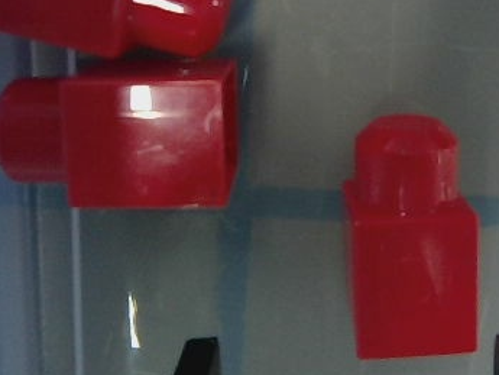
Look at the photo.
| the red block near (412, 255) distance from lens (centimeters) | 16.1 |
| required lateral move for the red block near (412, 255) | right |
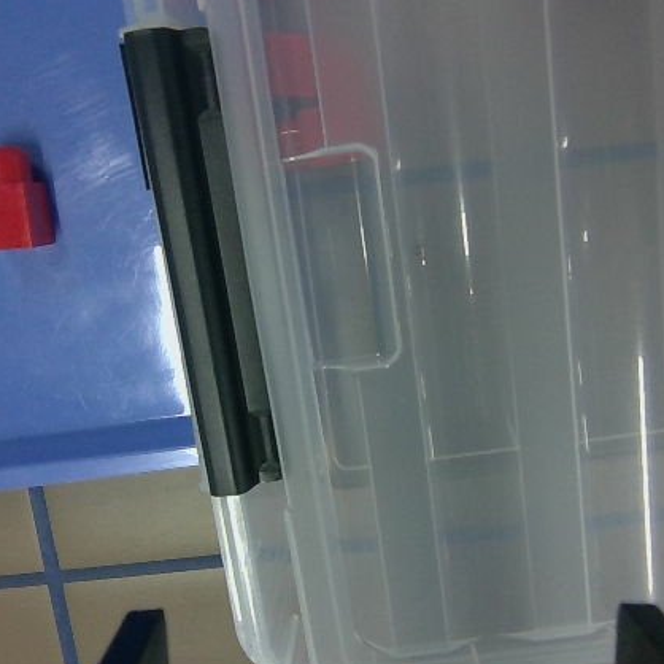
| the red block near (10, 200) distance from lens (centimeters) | 40.9 |
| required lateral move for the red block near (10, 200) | left |
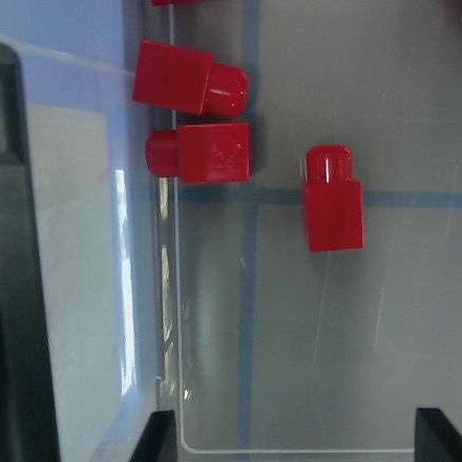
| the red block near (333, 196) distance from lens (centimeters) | 26.3 |
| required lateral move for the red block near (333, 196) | right |
